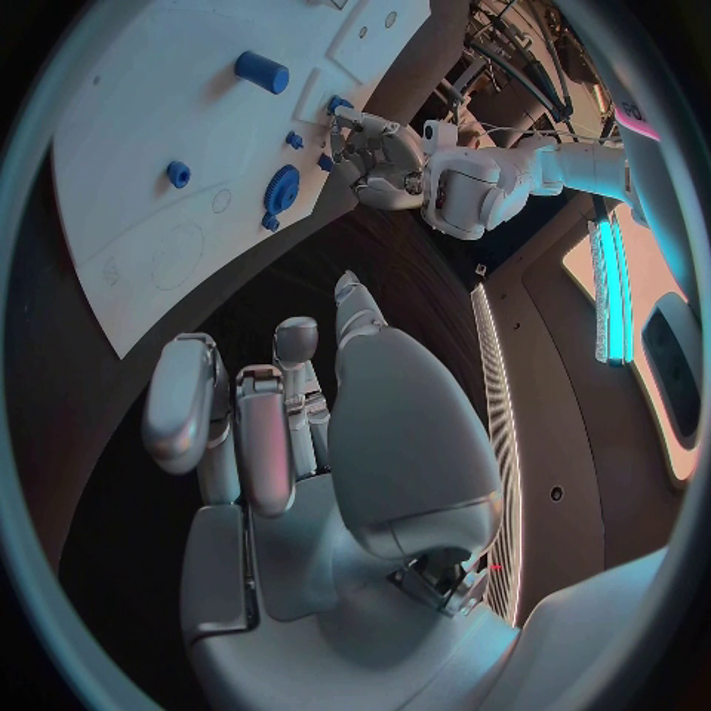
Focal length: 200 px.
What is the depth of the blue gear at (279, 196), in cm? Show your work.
Real size ≈ 5.6 cm
Opposite edges: (274, 214), (290, 166)
Size in pixels = √((290 − 274)² + (214 − 166)²) = 51 px
Distance = focal length × real size ÷ size in pixels = 200 × 5.6 ÷ 51 = 22.0 cm
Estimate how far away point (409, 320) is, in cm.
134.5
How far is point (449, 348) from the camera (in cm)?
154.8
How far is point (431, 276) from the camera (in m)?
1.93
